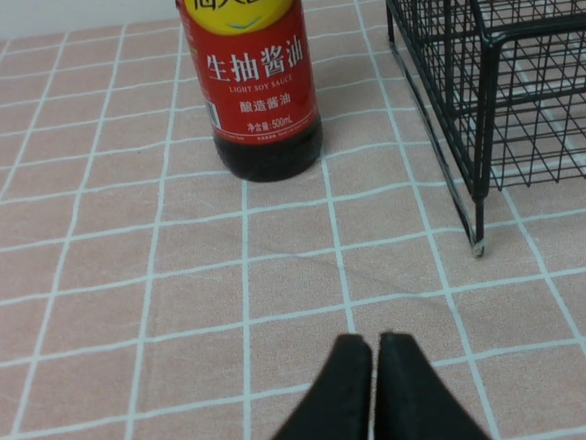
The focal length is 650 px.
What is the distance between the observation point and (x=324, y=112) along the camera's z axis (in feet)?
1.446

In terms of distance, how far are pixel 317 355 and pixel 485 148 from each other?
11.6 centimetres

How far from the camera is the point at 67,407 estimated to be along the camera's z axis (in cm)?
29.0

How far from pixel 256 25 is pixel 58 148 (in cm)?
19.5

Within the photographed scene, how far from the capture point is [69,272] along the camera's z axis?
356mm

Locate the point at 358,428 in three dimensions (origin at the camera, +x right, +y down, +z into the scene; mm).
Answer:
(8, 27, 83)

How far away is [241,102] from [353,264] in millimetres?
105

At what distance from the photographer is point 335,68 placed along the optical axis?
48.4 centimetres

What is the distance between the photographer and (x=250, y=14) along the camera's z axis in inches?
12.52

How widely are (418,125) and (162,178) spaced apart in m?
0.164

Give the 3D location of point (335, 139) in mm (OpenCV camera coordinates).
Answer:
(27, -51, 415)

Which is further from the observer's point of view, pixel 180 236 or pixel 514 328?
pixel 180 236

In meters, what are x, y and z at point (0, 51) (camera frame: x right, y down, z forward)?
(-0.245, -0.142, 0.581)

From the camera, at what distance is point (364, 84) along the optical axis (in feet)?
1.511

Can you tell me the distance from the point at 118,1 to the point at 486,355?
461mm

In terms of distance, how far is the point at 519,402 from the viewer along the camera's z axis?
0.255 m

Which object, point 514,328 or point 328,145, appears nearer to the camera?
point 514,328

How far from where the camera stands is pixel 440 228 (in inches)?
13.30

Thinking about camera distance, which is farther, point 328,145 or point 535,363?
point 328,145

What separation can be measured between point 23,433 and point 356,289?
0.155m

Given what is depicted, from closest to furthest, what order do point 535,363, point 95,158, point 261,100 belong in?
1. point 535,363
2. point 261,100
3. point 95,158

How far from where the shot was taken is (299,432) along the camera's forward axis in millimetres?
82

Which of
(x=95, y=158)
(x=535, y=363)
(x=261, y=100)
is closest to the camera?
(x=535, y=363)
